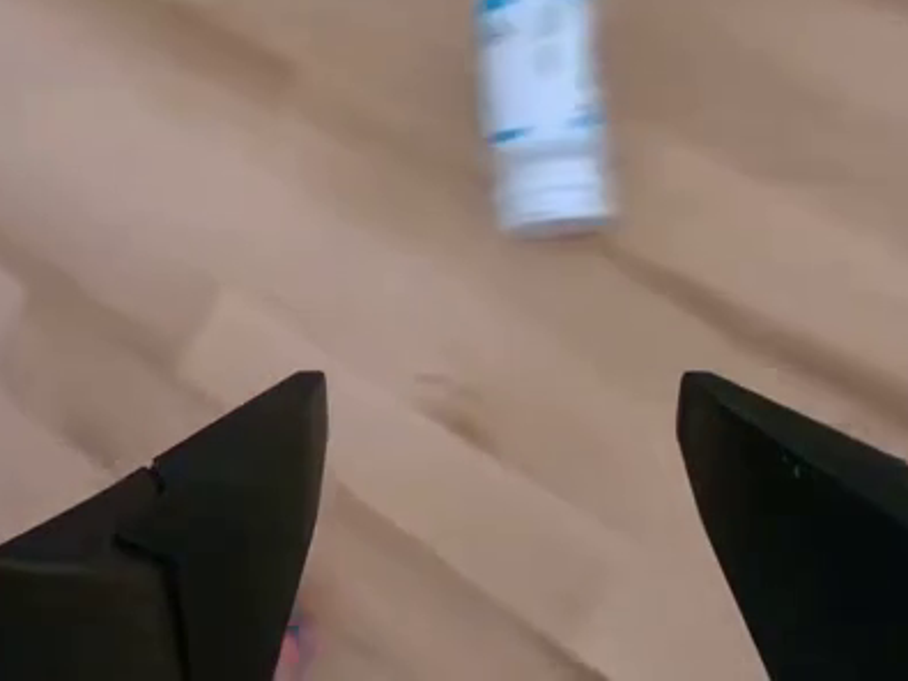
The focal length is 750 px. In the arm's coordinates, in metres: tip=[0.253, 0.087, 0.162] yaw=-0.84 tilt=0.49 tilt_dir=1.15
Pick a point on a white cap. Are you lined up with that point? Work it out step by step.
White cap: pixel (555, 201)
Where the gripper would land: (568, 359)
Gap right in the picture ≈ -0.001 m
Gap up in the picture ≈ 0.052 m
Picture right, in the arm's axes = (cos(yaw), sin(yaw)) = (cos(-0.84), sin(-0.84)) = (0.667, -0.745)
Picture up, in the arm's axes = (-sin(yaw), cos(yaw)) = (0.745, 0.667)
Move = gap right × picture right + gap up × picture up = -0.001 × (0.667, -0.745) + 0.052 × (0.745, 0.667) = (0.038, 0.035) m
Goal = tip + move = (0.253, 0.087) + (0.038, 0.035) = (0.291, 0.122) m
Distance to move = √(0.038² + 0.035²) = 0.052 m
Lined up (within 0.02 m)? 0.052 ≥ 0.02, so no
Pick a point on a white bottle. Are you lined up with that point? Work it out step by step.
White bottle: pixel (534, 5)
Where the gripper would land: (568, 359)
Gap right in the picture ≈ -0.006 m
Gap up in the picture ≈ 0.116 m
Picture right, in the arm's axes = (cos(yaw), sin(yaw)) = (cos(-0.84), sin(-0.84)) = (0.667, -0.745)
Picture up, in the arm's axes = (-sin(yaw), cos(yaw)) = (0.745, 0.667)
Move = gap right × picture right + gap up × picture up = -0.006 × (0.667, -0.745) + 0.116 × (0.745, 0.667) = (0.082, 0.082) m
Goal = tip + move = (0.253, 0.087) + (0.082, 0.082) = (0.335, 0.169) m
Distance to move = √(0.082² + 0.082²) = 0.116 m
Lined up (within 0.02 m)? 0.116 ≥ 0.02, so no
